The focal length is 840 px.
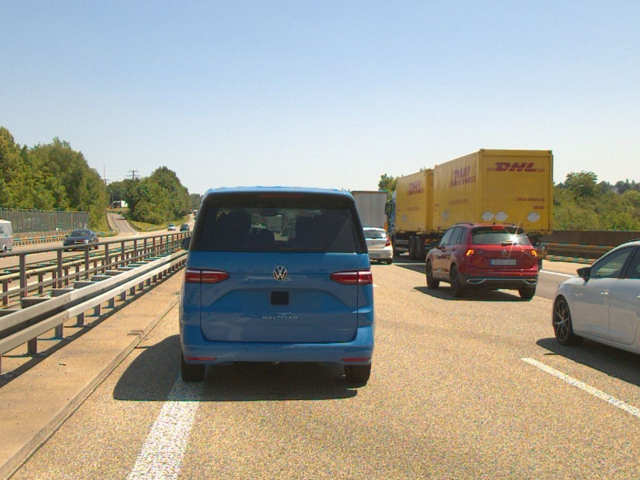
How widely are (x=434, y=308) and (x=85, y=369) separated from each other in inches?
353

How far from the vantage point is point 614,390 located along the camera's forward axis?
8.36 metres

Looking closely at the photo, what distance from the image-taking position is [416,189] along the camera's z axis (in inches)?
1571

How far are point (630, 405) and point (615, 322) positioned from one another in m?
2.64

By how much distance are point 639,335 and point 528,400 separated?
97.6 inches

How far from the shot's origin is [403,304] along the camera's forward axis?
1670 cm

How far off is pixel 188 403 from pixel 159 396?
1.19ft

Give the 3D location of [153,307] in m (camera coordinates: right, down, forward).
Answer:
(-2.95, 1.13, 14.82)

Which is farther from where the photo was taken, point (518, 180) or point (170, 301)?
point (518, 180)

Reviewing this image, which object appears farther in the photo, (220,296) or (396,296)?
(396,296)

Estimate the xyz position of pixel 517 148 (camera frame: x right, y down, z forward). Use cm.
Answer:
(670, -295, 2898)

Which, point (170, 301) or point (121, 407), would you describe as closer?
point (121, 407)

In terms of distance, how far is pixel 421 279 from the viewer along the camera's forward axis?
82.3 feet

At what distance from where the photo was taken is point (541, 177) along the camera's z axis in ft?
95.5

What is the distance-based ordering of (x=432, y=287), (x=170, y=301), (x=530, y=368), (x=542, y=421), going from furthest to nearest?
(x=432, y=287) → (x=170, y=301) → (x=530, y=368) → (x=542, y=421)

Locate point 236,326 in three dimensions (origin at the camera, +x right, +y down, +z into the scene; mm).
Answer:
(-760, 754, 7658)

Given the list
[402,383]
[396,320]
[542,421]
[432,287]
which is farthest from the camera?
[432,287]

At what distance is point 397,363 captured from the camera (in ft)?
31.5

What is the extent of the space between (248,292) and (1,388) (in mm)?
2308

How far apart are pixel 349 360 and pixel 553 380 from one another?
7.65 feet

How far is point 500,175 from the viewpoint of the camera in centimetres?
2901

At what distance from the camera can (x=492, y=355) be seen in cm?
1047

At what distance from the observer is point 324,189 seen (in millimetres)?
7868
